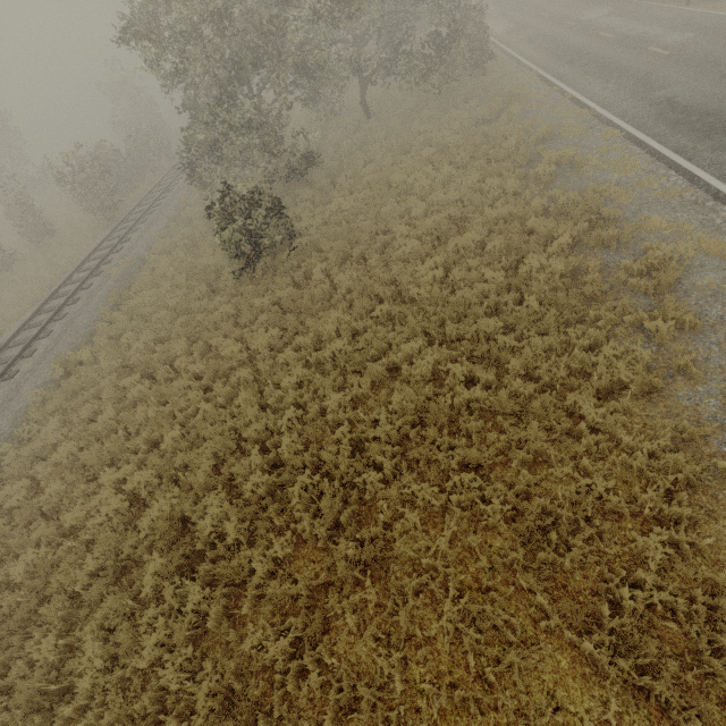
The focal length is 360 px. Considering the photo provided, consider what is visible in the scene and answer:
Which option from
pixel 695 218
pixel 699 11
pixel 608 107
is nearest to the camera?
pixel 695 218

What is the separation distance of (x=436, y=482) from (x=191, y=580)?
476cm

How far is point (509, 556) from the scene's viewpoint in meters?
4.97

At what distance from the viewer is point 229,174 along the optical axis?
16.5 meters

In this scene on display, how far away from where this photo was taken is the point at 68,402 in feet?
34.6

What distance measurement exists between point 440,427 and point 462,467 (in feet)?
3.05

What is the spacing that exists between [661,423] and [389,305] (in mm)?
6055

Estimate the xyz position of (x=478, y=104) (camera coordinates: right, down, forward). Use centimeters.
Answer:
(574, -1287, 1811)

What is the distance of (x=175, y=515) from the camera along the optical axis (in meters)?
7.27

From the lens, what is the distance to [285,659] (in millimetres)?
5207

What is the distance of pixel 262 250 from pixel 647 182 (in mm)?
11596

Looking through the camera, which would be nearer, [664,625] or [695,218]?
[664,625]

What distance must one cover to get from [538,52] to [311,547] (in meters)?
26.7

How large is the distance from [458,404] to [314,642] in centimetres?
455

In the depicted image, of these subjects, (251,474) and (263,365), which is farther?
(263,365)

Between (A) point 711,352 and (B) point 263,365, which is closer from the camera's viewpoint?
(A) point 711,352

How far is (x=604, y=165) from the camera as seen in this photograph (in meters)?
11.1

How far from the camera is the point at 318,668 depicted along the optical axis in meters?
5.09

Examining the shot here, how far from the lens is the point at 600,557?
5.02m

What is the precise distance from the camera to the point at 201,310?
1230 cm

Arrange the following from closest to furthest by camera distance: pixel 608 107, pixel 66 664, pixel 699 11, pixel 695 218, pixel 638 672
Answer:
pixel 638 672 → pixel 66 664 → pixel 695 218 → pixel 608 107 → pixel 699 11

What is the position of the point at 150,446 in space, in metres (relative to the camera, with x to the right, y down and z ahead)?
(-5.36, 2.10, 9.14)

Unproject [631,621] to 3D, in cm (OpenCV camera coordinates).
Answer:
(315, 303, 427)
